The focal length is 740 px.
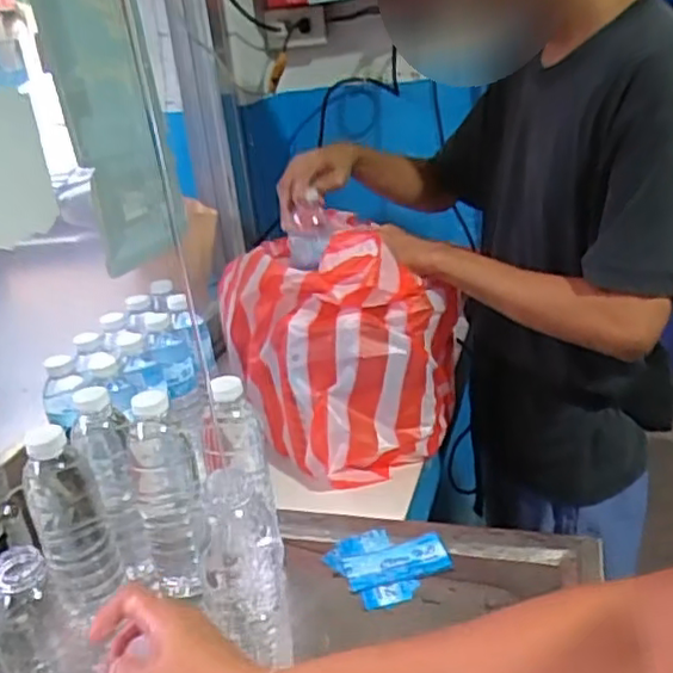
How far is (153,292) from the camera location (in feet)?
3.508

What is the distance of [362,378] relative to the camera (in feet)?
2.882

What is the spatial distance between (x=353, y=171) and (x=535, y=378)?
1.230 feet

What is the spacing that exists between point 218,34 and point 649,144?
2.914 ft

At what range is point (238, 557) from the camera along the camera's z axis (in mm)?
534

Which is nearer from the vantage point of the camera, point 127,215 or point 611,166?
point 611,166

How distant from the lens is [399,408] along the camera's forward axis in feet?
2.965

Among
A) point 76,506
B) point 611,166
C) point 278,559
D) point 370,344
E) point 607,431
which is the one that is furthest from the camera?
point 607,431

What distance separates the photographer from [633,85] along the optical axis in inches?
29.94

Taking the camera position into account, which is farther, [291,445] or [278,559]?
[291,445]

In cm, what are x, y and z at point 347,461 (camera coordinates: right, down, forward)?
(1.4, 15.2, 90.3)

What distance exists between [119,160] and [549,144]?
568 mm

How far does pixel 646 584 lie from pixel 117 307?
793 millimetres

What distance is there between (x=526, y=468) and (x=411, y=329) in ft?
0.951

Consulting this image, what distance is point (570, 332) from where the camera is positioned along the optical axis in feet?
2.633

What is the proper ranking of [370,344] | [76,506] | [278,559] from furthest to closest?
1. [370,344]
2. [76,506]
3. [278,559]

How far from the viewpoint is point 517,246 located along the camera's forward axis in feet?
3.132

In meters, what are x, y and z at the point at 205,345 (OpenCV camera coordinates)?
(-0.180, 0.013, 1.025)

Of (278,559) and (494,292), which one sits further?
(494,292)

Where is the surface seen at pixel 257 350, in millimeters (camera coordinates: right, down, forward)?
(-100, 17, 934)

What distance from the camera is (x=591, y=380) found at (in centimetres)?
87.6

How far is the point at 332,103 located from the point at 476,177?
52.7 centimetres

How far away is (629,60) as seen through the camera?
2.527 ft
